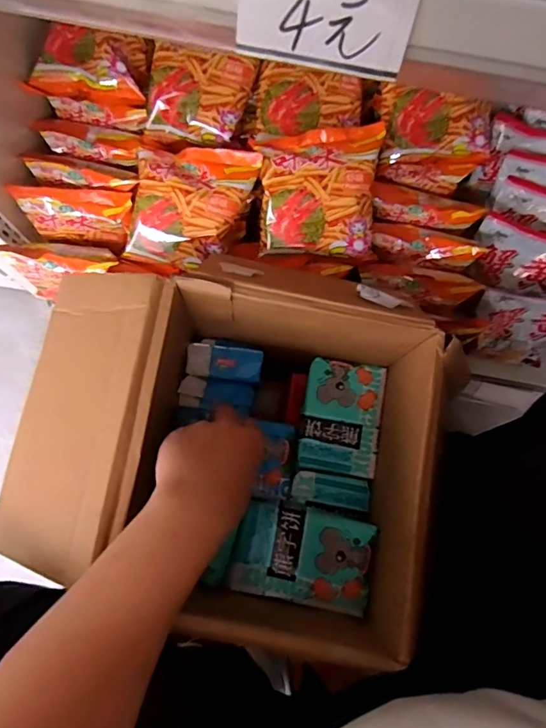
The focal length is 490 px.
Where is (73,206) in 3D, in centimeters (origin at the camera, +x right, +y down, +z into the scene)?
(-23.3, -18.3, 56.3)

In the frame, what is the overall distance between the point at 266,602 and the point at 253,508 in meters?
0.088

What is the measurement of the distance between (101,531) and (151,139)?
436mm

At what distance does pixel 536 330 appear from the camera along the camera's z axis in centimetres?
61.4

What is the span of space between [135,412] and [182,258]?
20.5 cm

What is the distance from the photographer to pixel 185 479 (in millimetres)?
360

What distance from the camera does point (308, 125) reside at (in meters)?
0.563

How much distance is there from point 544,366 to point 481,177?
0.267m

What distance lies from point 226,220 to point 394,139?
0.224 meters

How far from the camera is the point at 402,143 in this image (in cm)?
57.0

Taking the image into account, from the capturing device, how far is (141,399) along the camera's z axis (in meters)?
0.409

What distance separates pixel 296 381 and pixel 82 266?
0.947ft

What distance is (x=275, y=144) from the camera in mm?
527

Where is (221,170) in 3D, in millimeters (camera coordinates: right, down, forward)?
(-54, -205, 518)

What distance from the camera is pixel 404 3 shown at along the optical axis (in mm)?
206

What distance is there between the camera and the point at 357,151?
0.523 meters

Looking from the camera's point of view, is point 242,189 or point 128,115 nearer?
point 242,189

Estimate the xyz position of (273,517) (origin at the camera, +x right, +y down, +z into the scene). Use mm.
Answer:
(0, 154, 501)

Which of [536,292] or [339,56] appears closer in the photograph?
[339,56]

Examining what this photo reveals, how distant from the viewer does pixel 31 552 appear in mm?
395

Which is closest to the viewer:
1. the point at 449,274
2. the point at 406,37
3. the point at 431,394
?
the point at 406,37

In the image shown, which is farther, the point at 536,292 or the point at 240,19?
the point at 536,292

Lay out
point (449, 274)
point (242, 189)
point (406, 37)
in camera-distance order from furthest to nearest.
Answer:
point (449, 274) > point (242, 189) > point (406, 37)
